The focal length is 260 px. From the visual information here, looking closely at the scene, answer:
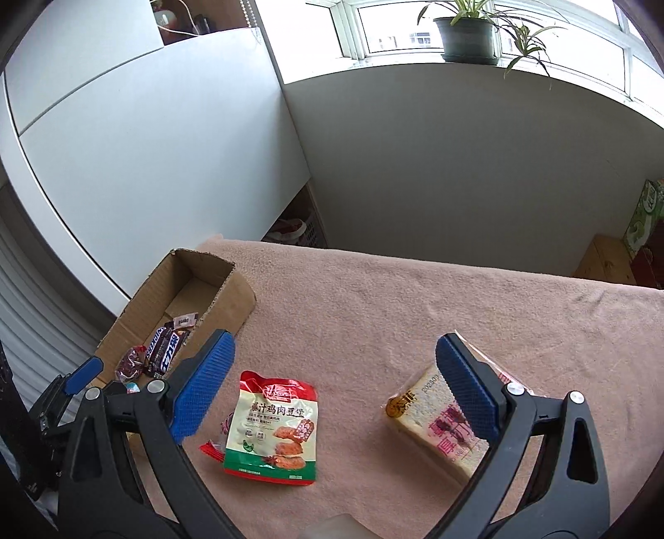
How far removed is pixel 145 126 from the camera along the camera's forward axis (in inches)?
11.77

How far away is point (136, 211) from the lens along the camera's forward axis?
32.3 centimetres

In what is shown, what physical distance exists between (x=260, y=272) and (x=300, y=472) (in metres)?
0.259

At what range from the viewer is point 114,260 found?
0.295 m

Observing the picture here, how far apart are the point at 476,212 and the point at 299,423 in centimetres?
69.8

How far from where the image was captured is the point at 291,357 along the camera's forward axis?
0.806 feet

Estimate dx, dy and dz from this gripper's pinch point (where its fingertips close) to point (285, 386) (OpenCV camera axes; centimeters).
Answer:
(-4.3, 7.4, 7.6)

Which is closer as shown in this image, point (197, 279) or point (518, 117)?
point (197, 279)

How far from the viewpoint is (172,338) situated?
0.266 m

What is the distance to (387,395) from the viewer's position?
0.198 m

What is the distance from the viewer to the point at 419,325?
0.773ft

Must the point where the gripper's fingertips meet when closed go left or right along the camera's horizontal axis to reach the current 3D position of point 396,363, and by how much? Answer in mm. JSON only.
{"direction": "right", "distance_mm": 57}

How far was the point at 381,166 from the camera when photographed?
2.209ft

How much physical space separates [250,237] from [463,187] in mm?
574

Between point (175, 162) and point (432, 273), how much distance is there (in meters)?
0.455

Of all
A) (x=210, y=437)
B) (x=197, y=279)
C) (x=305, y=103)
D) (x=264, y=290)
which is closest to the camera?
(x=210, y=437)

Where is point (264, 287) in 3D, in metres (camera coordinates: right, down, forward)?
(-0.090, 0.033, 0.326)

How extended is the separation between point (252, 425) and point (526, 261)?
877 mm

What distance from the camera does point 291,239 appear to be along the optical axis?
2.608ft

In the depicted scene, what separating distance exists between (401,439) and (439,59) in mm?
705

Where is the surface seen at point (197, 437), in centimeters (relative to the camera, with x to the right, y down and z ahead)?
(-14.2, 18.5, 19.3)

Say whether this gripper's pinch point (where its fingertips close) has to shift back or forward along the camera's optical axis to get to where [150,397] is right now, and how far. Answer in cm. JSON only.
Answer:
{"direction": "back", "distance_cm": 7.3}

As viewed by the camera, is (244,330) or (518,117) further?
(518,117)

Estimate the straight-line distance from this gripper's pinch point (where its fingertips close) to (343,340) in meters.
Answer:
0.125

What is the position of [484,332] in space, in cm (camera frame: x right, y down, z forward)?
(14.6, 6.9, 20.9)

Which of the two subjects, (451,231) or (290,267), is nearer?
(290,267)

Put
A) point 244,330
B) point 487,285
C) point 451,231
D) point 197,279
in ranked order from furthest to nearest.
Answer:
1. point 451,231
2. point 197,279
3. point 244,330
4. point 487,285
